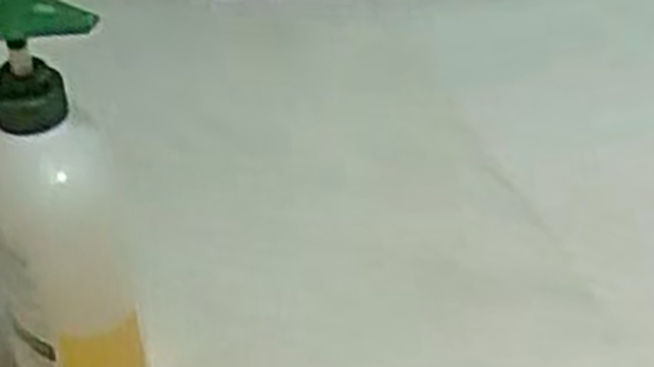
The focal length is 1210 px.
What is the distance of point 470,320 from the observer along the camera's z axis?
763mm

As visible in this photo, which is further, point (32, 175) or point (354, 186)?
point (354, 186)

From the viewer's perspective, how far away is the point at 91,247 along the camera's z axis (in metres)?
0.61

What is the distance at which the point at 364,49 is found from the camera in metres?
1.21

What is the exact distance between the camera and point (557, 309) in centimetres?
77.1

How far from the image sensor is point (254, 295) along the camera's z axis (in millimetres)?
772

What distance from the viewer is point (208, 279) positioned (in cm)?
77.1

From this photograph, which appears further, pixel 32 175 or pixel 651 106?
pixel 651 106

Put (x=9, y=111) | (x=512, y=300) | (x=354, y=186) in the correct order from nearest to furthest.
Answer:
(x=9, y=111) < (x=512, y=300) < (x=354, y=186)

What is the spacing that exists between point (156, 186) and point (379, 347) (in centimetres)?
20.0

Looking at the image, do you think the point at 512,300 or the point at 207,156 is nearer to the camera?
the point at 512,300

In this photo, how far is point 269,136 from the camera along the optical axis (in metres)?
0.90

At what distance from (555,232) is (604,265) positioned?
3.9cm

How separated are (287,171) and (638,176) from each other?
0.806ft

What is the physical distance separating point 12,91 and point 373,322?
0.942 feet

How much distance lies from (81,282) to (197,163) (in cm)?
27.8

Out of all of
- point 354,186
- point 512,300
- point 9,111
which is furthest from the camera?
point 354,186

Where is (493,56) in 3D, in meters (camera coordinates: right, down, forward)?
(0.171, -0.130, 1.251)

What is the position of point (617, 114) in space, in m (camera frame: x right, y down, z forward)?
(0.217, -0.051, 0.909)

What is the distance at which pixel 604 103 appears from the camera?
0.91 metres

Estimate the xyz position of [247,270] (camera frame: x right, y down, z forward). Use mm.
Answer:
(-52, 57, 784)

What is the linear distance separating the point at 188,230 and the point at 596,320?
0.27 meters

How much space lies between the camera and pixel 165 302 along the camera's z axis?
2.420ft
